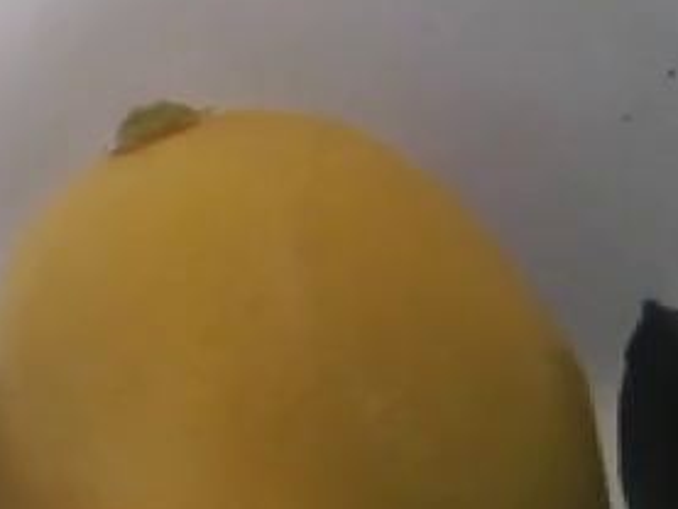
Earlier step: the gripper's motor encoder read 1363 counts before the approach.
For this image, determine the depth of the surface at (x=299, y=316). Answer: About 91 mm
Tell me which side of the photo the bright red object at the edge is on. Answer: There's no bright red object; the one at the right edge is black.
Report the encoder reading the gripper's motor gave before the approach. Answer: 1363 counts
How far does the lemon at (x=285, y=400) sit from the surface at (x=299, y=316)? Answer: About 6 mm
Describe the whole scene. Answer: A rounded yellow fruit with a small green stem end fills most of the view, seen very close up. Behind it is a plain greyish-white surface with a couple of tiny dark specks. Part of a black object, probably the gripper, shows at the lower right edge.
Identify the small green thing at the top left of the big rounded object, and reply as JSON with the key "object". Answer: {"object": "stem end of the fruit"}
